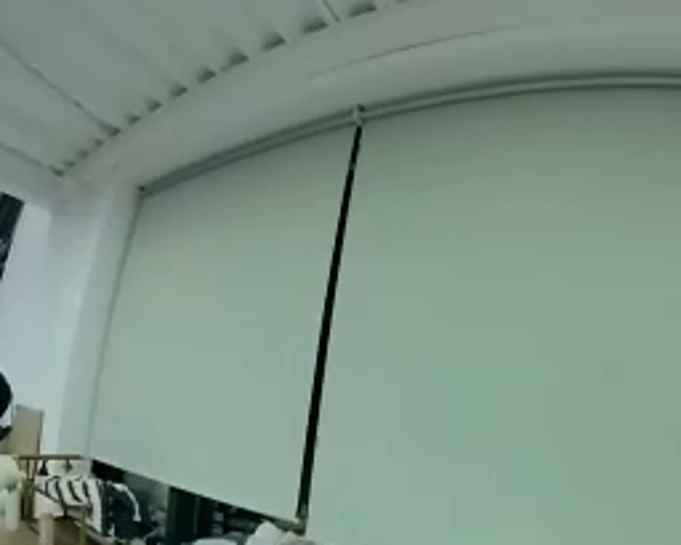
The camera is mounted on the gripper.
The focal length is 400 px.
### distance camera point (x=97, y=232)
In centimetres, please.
271.9 centimetres

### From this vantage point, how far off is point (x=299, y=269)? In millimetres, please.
1866 millimetres

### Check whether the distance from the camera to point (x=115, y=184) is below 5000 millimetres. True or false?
true

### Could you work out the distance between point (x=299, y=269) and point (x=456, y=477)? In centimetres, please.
113.3 centimetres

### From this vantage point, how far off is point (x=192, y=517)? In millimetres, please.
1843 millimetres

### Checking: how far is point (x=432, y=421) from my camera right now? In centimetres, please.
126.5 centimetres

